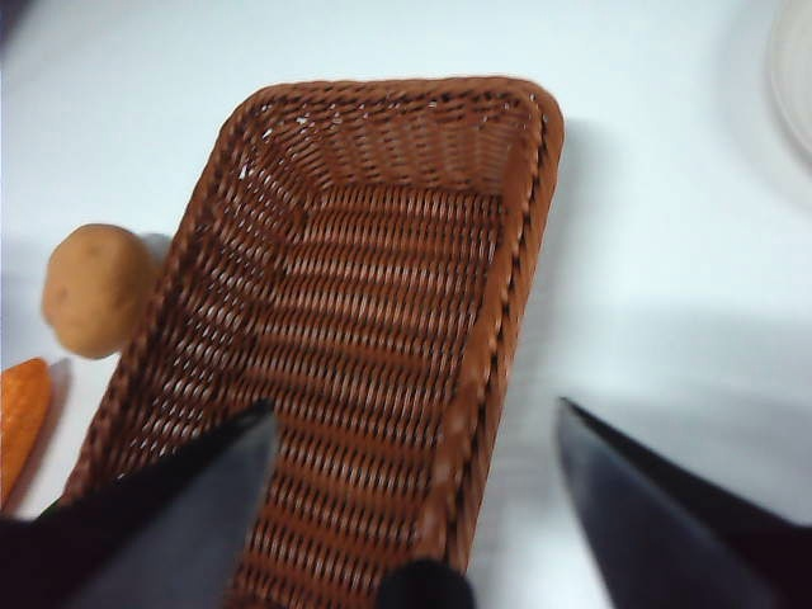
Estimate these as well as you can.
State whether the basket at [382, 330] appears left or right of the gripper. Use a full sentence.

In the photo, the basket is found to the left of the gripper.

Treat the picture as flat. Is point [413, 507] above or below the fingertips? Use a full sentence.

Point [413, 507] appears below the fingertips in the picture.

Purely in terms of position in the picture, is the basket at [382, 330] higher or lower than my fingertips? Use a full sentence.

In the picture, the basket at [382, 330] appears higher than the fingertips.

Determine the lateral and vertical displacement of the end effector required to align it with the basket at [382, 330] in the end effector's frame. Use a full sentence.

The sideways and vertical offset from the gripper's axis to the basket at [382, 330] is 0.019 m left and 0.056 m down.

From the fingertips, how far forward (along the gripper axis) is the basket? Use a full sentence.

The forward offset of the basket from the gripper's fingertips along the tool axis is 0.185 m.

